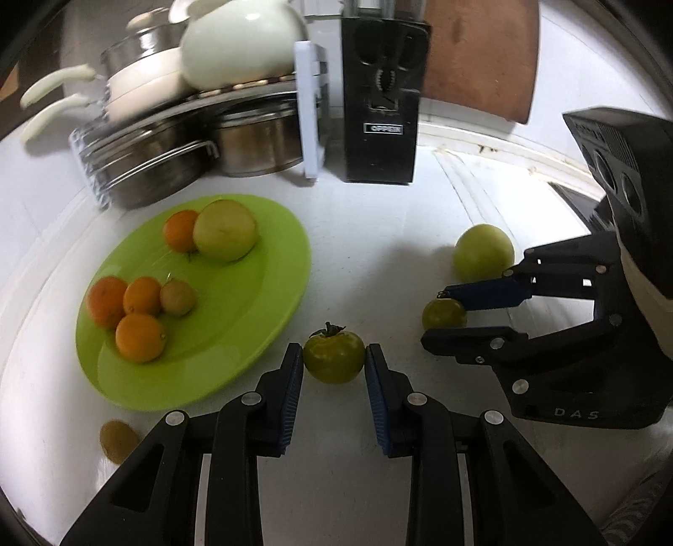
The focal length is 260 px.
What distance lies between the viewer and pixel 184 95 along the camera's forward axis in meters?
0.227

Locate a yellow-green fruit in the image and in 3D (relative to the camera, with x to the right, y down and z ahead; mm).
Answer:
[225,231], at (-77, -38, 170)

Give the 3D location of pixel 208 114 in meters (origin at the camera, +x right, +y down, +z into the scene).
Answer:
(-0.187, -0.255, 0.291)

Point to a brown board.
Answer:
(479, 54)

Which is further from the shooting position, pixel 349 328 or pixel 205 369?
pixel 349 328

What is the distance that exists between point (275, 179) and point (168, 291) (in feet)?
0.698

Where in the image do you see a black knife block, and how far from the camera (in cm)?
(381,109), 22.8 cm

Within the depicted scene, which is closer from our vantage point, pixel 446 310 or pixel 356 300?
pixel 446 310

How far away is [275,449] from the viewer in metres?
0.063

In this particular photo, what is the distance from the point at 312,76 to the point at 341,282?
19.9 centimetres

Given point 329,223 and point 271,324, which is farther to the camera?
point 329,223

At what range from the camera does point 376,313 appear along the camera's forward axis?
6.66 inches

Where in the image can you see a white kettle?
(248, 38)

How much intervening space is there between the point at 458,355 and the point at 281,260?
0.433 ft

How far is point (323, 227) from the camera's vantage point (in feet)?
0.763

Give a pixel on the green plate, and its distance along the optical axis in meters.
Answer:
(236, 337), 0.145 meters

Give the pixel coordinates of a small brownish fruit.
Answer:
[117,439]

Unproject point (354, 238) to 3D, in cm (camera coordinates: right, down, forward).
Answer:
(1.8, -4.0, 22.1)

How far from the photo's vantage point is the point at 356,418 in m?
0.124

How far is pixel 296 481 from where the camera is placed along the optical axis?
0.101m

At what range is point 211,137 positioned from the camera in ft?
0.920

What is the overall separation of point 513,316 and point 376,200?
0.178m

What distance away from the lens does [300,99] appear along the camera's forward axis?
0.199 m
